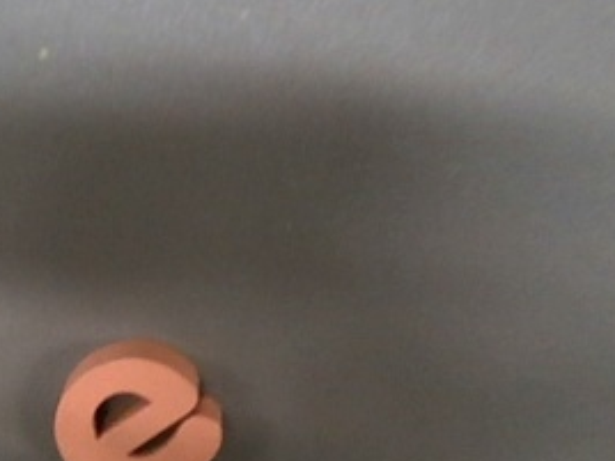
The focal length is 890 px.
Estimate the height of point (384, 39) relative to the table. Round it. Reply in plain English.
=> Measured up from the table, point (384, 39) is at 0 centimetres.
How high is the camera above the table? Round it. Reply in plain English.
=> The camera is 14 centimetres above the table.
